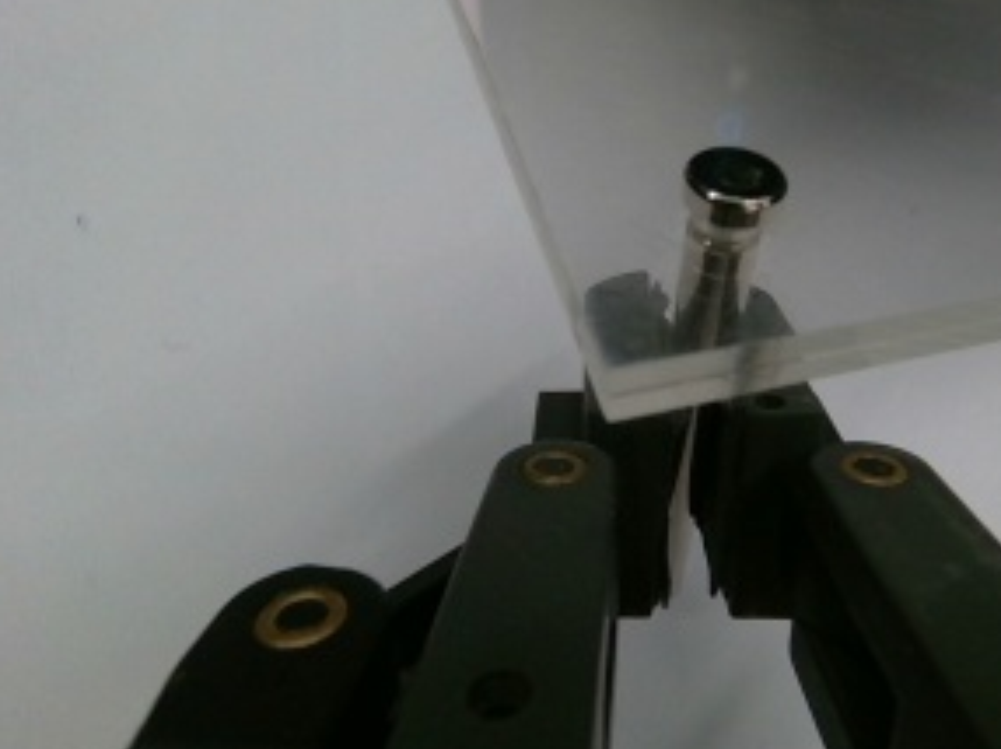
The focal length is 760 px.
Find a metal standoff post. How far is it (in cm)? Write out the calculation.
Location: (736, 180)
Opposite edges: (722, 344), (739, 149)
Size in the image = √((739 - 722)² + (344 - 149)²) = 196 px
Physical size ≈ 2.2 cm
Depth = focal length × physical size / size in the image = 760 × 2.2 / 196 = 8.5 cm
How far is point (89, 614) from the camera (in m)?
0.101
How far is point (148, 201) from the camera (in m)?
0.141
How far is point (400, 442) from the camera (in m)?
0.120
